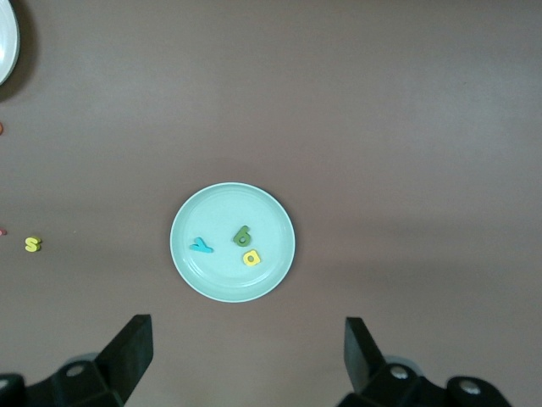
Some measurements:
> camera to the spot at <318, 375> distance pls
591 millimeters.
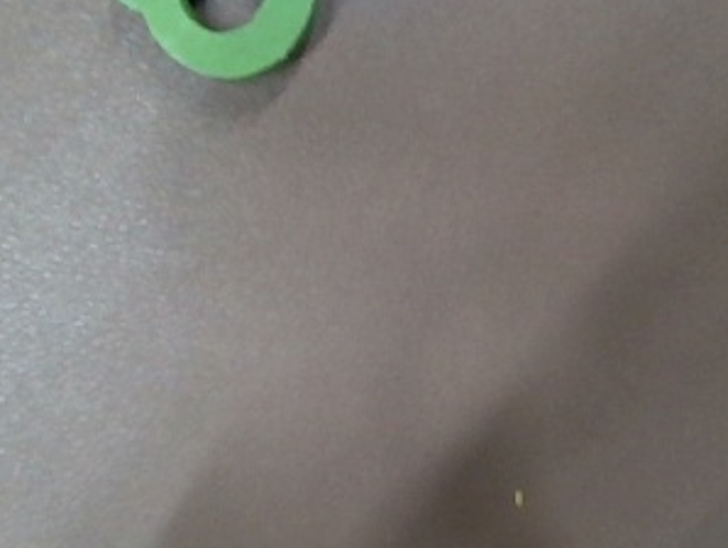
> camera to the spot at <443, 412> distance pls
148 millimeters.
